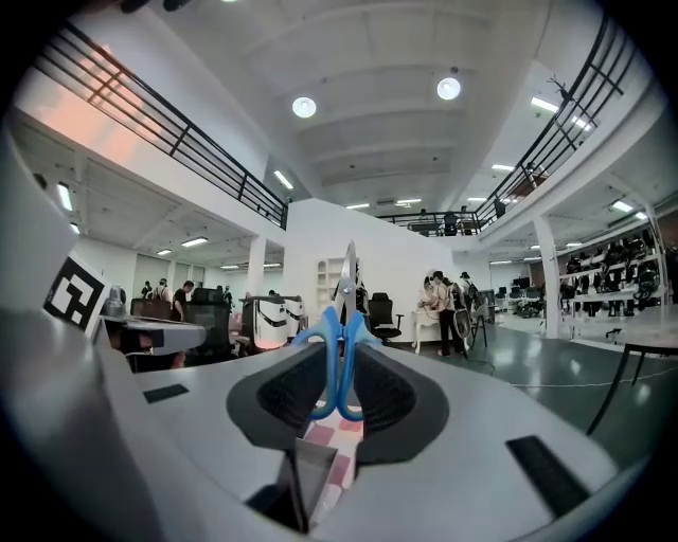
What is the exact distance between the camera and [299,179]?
513.4cm

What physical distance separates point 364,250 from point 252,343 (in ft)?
8.884

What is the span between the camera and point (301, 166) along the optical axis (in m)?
5.014

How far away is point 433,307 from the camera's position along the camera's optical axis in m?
2.671

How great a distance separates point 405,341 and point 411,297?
0.865 meters

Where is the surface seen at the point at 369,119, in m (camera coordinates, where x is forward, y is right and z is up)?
(3.676, 0.835, 4.267)

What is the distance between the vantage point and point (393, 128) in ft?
12.732

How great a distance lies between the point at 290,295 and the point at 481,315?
12.894 ft

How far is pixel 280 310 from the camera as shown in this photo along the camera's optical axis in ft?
8.338

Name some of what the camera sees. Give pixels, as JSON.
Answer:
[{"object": "scissors", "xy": [319, 337]}]

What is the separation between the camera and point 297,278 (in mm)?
3648

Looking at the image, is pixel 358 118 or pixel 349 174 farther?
pixel 349 174

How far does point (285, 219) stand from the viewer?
4229mm

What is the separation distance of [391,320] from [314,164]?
5.878 meters

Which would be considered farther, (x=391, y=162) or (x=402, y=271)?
(x=391, y=162)

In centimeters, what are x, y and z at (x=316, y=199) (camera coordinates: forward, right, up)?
(398.4, -63.5, 171.4)

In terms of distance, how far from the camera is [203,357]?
3.957 ft

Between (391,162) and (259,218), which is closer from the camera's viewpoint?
(259,218)
